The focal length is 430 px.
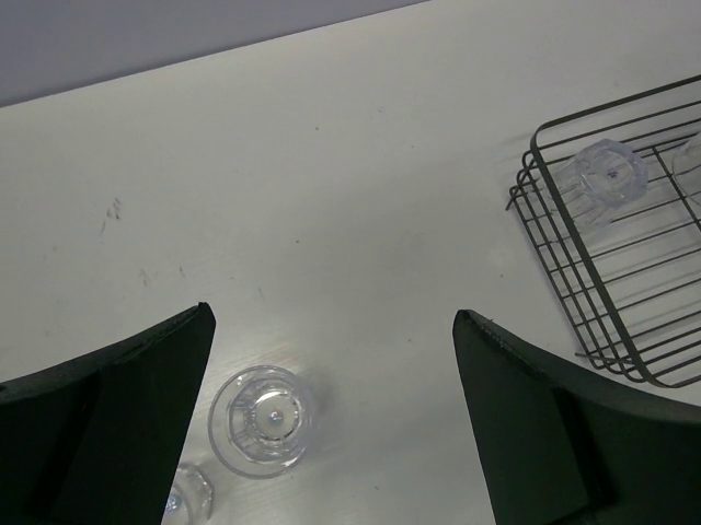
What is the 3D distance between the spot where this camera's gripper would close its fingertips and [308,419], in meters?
0.299

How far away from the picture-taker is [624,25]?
1.917 ft

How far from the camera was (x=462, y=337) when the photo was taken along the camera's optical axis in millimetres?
143

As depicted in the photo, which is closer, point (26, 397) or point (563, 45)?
point (26, 397)

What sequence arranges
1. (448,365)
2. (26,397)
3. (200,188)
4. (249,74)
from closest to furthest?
1. (26,397)
2. (448,365)
3. (200,188)
4. (249,74)

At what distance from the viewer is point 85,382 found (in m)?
0.081

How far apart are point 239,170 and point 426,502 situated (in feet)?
1.307

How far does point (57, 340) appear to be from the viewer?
0.426 metres

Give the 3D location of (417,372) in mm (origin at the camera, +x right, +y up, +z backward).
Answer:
(70, -109, -435)

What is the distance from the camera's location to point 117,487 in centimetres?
9.1

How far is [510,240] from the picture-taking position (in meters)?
0.483

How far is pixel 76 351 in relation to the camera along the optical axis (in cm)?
42.4

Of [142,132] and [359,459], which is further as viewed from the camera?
[142,132]

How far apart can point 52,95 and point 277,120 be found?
0.272 m

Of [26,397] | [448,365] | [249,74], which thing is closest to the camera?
[26,397]

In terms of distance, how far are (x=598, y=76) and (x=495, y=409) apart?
1.990ft

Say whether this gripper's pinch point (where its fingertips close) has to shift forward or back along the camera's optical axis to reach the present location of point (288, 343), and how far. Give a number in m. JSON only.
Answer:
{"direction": "forward", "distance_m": 0.287}

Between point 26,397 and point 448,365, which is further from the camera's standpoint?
point 448,365

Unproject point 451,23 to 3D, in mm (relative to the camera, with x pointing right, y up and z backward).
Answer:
(138, 325, -571)

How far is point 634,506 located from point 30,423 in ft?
0.300

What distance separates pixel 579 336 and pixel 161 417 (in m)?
0.454

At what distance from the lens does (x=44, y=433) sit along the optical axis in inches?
2.74

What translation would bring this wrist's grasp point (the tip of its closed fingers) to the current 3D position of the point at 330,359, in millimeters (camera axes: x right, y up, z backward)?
(-13, -78, -285)

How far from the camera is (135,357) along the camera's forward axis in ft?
0.321

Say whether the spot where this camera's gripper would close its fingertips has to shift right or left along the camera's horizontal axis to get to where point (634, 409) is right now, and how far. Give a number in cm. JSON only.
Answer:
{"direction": "right", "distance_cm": 5.0}

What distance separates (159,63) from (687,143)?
645 millimetres

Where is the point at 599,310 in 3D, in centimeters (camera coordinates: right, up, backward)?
(27.3, -4.9, -46.4)
